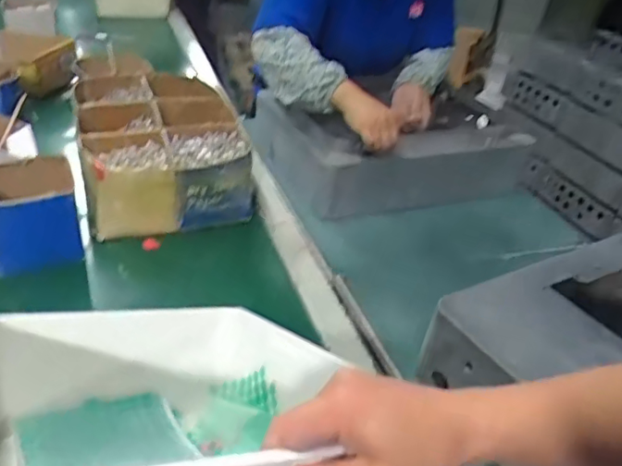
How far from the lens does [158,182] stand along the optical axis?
2.782 feet

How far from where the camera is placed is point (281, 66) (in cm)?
100.9

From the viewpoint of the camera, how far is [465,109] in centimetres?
144.5

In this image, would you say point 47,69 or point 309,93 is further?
point 47,69

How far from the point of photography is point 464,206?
3.479 ft

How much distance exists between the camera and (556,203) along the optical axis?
2.249 m

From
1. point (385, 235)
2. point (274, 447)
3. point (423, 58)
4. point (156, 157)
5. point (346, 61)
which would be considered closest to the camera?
point (274, 447)

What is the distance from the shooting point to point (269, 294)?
101.3 centimetres

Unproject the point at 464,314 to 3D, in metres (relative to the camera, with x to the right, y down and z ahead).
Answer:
(0.161, 0.087, 0.619)

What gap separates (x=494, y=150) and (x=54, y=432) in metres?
0.874

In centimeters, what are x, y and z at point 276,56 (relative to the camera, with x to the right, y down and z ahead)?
(-6.2, -31.1, 101.0)

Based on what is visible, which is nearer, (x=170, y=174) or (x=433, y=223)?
(x=170, y=174)

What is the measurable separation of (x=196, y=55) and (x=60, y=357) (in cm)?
126.9

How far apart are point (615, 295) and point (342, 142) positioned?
1.582 ft

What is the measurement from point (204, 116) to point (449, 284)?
0.550m

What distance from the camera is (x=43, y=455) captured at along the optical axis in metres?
0.482

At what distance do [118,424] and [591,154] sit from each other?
2.010m

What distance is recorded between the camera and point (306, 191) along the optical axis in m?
1.071

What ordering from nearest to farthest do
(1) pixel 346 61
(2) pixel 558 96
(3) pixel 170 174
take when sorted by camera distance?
(3) pixel 170 174 < (1) pixel 346 61 < (2) pixel 558 96

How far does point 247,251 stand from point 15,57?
81.3cm

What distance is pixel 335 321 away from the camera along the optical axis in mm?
764

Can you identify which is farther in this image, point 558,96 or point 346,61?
point 558,96

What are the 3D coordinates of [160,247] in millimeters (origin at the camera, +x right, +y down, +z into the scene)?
(-242, 23, 909)
